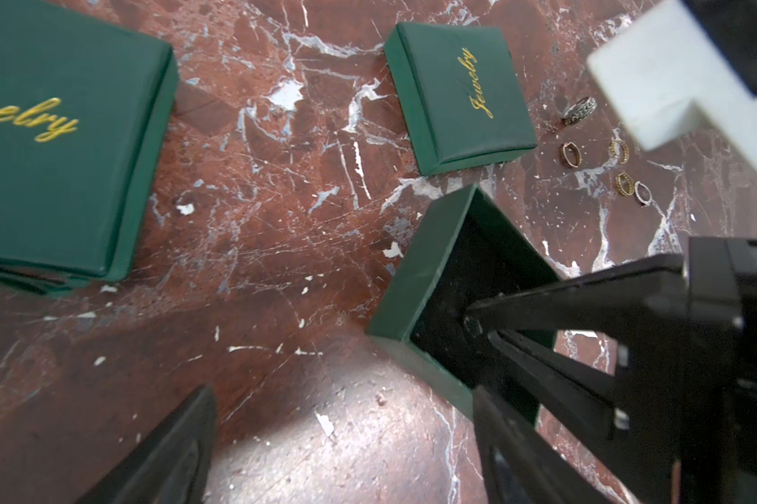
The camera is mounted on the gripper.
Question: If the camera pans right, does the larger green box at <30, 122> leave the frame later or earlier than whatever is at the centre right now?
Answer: earlier

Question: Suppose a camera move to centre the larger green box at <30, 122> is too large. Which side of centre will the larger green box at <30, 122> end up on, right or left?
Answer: right

